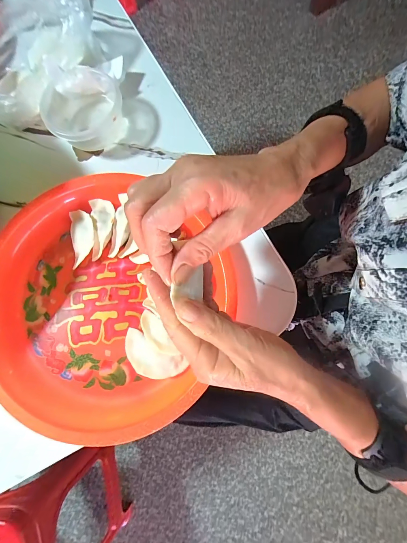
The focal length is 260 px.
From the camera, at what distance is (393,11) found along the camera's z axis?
0.96 metres

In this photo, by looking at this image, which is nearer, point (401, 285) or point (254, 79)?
point (401, 285)

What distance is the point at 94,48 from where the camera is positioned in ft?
1.25

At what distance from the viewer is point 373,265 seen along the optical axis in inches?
8.35

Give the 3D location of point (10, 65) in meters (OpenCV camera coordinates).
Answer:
(-0.273, -0.291, 0.370)

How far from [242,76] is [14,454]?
51.57 inches

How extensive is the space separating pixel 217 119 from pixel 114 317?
3.369 ft

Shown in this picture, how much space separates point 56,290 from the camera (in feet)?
1.06

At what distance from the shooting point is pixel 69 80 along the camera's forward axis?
0.35 metres

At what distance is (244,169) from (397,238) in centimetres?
13.6

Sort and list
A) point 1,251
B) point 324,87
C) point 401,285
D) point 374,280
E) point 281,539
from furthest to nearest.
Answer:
point 324,87, point 281,539, point 1,251, point 374,280, point 401,285

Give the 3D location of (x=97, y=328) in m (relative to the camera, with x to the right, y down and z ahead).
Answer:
(-0.127, 0.069, 0.312)

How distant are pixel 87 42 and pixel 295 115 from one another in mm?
900

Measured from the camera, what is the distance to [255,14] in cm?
101.8

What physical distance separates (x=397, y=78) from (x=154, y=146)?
0.908 ft

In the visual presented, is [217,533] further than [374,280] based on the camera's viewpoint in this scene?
Yes

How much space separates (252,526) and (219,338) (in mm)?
1004

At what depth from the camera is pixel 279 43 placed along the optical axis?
3.340ft

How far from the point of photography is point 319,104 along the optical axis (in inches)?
40.96

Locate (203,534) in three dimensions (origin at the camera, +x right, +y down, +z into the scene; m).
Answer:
(0.001, 0.830, 0.824)

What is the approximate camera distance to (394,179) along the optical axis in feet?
0.67

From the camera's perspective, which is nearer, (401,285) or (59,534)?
(401,285)

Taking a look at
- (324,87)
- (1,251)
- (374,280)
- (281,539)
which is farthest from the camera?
(324,87)
